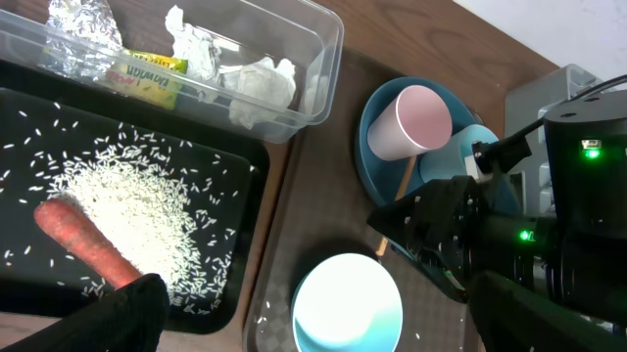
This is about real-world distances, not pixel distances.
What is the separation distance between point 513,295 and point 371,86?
0.404m

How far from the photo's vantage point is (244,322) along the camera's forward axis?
0.318 metres

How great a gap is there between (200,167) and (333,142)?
0.536ft

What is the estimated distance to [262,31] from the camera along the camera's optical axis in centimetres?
36.4

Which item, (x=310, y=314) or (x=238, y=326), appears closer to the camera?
(x=238, y=326)

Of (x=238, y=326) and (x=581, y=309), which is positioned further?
(x=238, y=326)

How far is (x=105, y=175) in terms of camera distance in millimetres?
301

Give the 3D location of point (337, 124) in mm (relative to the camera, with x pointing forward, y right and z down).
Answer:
(413, 28, -67)

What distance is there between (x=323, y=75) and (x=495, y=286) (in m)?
0.278

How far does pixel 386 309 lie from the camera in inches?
13.50

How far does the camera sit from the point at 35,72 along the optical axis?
0.291 metres

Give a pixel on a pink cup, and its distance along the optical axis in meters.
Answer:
(416,123), 0.351 meters

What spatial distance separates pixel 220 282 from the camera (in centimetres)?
31.8

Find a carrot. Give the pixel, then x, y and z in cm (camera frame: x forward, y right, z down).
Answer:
(84, 240), at (26.6, -19.5, 5.4)

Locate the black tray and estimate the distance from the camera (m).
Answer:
[220, 249], 0.325 m

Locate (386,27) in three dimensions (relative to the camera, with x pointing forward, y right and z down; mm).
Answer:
(489, 109, -230)

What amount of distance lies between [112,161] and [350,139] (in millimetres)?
268

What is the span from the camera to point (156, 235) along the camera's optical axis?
0.997 feet

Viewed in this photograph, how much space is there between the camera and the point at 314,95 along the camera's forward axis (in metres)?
0.333

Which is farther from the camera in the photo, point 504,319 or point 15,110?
point 15,110
